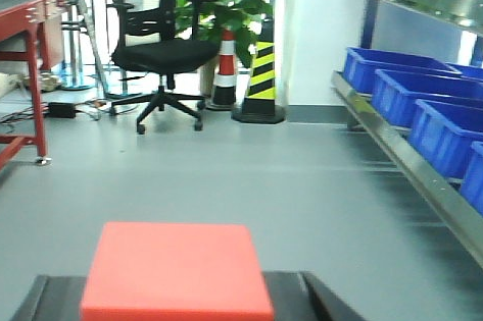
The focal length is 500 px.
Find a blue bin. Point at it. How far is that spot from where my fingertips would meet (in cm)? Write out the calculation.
Where the fingertips would meet: pixel (168, 292), depth ≈ 12.0 cm
Blue bin: pixel (477, 189), depth ≈ 138.5 cm
Forward = object depth - fingertip depth = 138.5 - 12.0 = 126.5 cm
Right of the fingertips ≈ 84.5 cm
Down from the fingertips ≈ 3.0 cm
Distance = √(forward² + right² + down²) = √(126.5² + 84.5² + 3.0²) = 152.2 cm
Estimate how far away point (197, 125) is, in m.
3.02
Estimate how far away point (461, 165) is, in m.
1.55
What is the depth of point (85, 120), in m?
3.22
